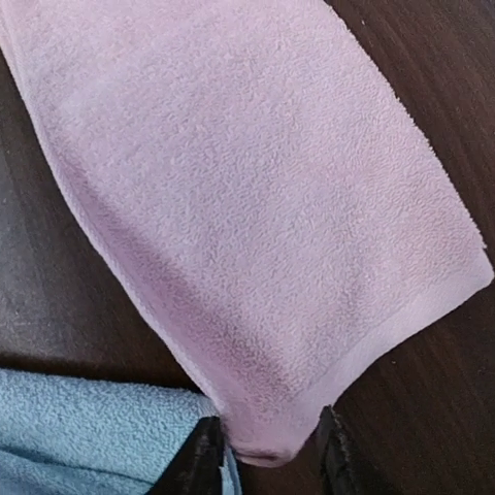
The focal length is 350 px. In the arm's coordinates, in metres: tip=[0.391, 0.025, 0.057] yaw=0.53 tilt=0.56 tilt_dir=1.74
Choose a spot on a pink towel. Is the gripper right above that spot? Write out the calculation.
Pink towel: pixel (243, 167)
Going straight down, the gripper lands at: (249, 392)
Error right in the picture ≈ -0.001 m
Error up in the picture ≈ 0.090 m
Picture right, in the arm's axes = (cos(yaw), sin(yaw)) = (cos(0.53), sin(0.53)) = (0.863, 0.506)
Picture up, in the arm's axes = (-sin(yaw), cos(yaw)) = (-0.506, 0.863)
Move = error right · picture right + error up · picture up = -0.001 · (0.863, 0.506) + 0.090 · (-0.506, 0.863) = (-0.046, 0.077) m
New position = tip + move = (0.391, 0.025) + (-0.046, 0.077) = (0.345, 0.102) m
Length of the move = √((-0.046)² + 0.077²) = 0.090 m
Lined up (within 0.02 m)? 0.090 ≥ 0.02, so no
